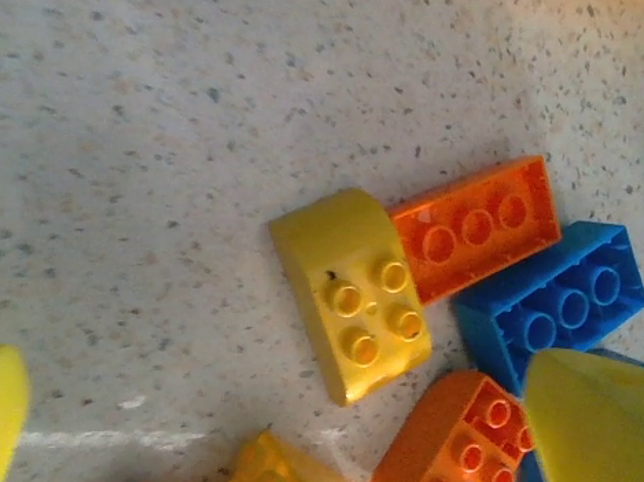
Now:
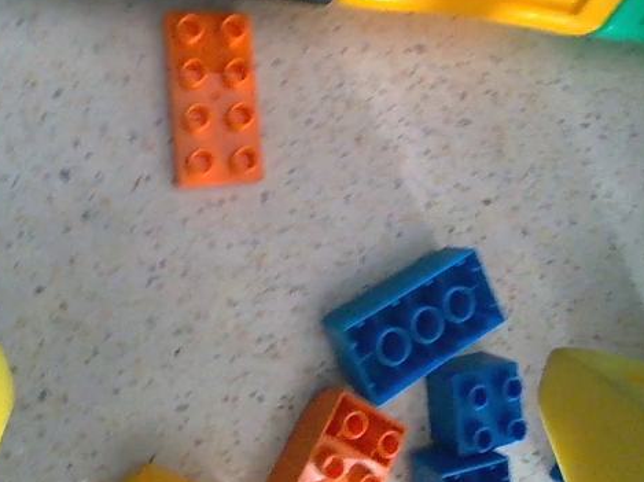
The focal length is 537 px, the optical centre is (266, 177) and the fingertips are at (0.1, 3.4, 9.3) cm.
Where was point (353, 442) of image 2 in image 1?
[490, 433]
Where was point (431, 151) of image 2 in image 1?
[584, 127]
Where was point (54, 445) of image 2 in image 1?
[170, 400]
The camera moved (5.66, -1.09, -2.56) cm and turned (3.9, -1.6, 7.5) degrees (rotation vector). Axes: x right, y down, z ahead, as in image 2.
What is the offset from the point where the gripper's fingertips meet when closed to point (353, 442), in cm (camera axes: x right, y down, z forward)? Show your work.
Same point in image 1: (490, 433)
Lens distortion: small
With the camera's turn undone = (490, 433) rotated by (-3.9, 1.6, -7.5) degrees = (551, 449)
Shift in x = 551 - 353 = 198 px
Pixels from centre = 551 - 266 = 285 px
Depth = (focal length * move right - pixels from centre * move ahead) / shift = (537 * 5.66 - 285 * (-2.56)) / 198 = (3039.42 - (-729.6)) / 198 = 3769.02 / 198 = 19.0 cm
Right of the camera = (x - centre x) * depth / focal length = (353 - 266) * 19.0 / 537 = 3.1 cm
Down from the camera = (y - centre y) * depth / focal length = (442 - 177) * 19.0 / 537 = 9.4 cm
Offset = (right, down, depth) - fingertips = (3.1, 9.4, 19.0) - (0.1, 3.4, 9.3) = (3.0, 6.0, 9.7) cm
Between the fingers? no
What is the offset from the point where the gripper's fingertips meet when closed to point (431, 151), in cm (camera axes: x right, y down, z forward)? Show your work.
Same point in image 1: (584, 127)
Lens distortion: small
With the camera's turn undone = (584, 127) rotated by (-3.9, 1.6, -7.5) degrees = (595, 121)
Shift in x = 595 - 431 = 164 px
Pixels from centre = 595 - 266 = 329 px
Depth = (focal length * move right - pixels from centre * move ahead) / shift = (537 * 5.66 - 329 * (-2.56)) / 164 = (3039.42 - (-842.24)) / 164 = 3881.66 / 164 = 23.7 cm
Right of the camera = (x - centre x) * depth / focal length = (431 - 266) * 23.7 / 537 = 7.3 cm
Down from the camera = (y - centre y) * depth / focal length = (151 - 177) * 23.7 / 537 = -1.1 cm
Offset = (right, down, depth) - fingertips = (7.3, -1.1, 23.7) - (0.1, 3.4, 9.3) = (7.2, -4.5, 14.4) cm
Between the fingers? no
